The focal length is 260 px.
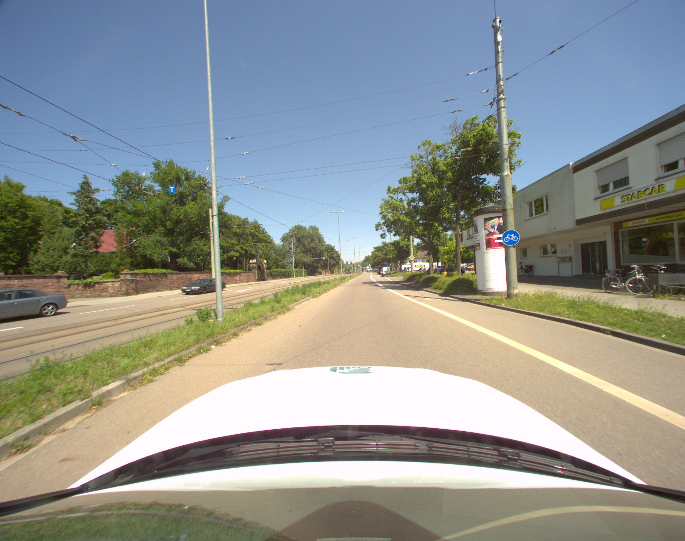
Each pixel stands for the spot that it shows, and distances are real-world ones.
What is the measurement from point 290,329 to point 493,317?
19.3ft

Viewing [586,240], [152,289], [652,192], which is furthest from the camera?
[152,289]

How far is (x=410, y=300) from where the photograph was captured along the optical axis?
39.8 ft

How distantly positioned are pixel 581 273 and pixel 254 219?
54451 mm

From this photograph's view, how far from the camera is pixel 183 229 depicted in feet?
128

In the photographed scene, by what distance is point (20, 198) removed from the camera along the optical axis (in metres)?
35.5

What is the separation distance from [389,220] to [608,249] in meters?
15.6

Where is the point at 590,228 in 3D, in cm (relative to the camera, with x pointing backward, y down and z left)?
(-1619, -250, -1538)

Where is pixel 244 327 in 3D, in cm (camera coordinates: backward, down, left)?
(-679, 153, 273)

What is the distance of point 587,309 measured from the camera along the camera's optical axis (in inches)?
272

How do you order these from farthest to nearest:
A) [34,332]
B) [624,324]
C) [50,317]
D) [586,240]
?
[586,240]
[50,317]
[34,332]
[624,324]

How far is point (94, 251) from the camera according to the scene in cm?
2513

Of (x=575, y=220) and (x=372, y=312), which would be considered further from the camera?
(x=575, y=220)

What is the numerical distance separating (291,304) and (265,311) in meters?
2.26

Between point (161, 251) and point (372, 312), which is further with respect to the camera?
point (161, 251)

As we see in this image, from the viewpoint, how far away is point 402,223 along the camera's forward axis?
85.9ft

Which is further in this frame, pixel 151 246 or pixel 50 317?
pixel 151 246

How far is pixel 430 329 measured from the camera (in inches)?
253

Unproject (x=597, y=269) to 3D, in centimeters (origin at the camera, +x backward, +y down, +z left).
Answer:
(-1640, 3, -1600)

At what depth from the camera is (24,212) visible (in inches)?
1411

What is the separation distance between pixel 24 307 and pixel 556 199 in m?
29.1

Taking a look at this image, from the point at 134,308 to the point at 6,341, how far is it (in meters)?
7.87

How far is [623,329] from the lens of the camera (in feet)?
17.7
